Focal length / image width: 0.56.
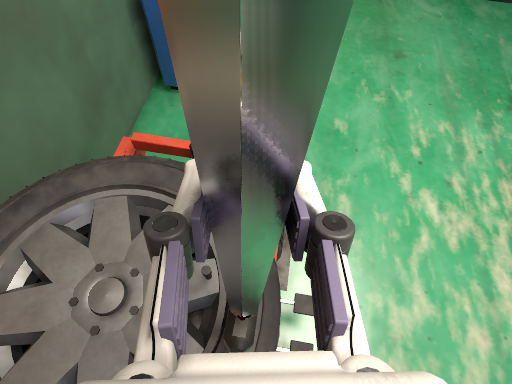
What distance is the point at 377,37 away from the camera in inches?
89.94

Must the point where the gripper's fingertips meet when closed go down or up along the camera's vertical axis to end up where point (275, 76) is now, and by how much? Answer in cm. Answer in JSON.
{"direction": "up", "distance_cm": 2.2}

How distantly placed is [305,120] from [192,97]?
0.082ft

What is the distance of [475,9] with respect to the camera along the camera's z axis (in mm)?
2552

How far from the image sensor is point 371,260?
1.388m

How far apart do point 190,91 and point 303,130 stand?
2.6 centimetres

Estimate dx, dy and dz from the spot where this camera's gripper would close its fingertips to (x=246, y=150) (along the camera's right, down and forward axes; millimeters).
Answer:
(1, -11, -70)

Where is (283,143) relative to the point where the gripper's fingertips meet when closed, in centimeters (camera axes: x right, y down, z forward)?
(1.0, -1.4, -6.7)

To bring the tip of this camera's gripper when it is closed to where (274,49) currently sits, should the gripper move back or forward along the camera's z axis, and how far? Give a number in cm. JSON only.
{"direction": "back", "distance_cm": 9.0}

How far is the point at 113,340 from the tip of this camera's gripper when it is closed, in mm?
440

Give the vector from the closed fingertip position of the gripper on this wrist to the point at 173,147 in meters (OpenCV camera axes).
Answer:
(-0.303, -0.167, 0.956)

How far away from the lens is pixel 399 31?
233.7 centimetres

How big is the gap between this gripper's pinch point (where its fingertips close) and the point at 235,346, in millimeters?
260

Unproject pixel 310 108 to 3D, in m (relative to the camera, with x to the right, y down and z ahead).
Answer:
(0.011, -0.018, 0.062)

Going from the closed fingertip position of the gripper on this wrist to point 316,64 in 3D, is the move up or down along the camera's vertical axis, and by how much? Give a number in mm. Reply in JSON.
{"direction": "up", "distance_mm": 25}

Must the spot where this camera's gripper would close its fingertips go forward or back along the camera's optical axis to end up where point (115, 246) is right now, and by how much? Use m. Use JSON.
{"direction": "forward", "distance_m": 0.384}

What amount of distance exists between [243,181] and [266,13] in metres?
0.042

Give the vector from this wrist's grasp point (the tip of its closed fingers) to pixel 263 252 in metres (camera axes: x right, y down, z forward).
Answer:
(0.007, 0.026, 0.002)

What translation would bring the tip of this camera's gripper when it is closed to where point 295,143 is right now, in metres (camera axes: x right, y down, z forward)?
(0.013, -0.014, -0.066)

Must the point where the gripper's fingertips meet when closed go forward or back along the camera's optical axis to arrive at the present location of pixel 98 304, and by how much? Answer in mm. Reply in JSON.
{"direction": "forward", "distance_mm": 330}
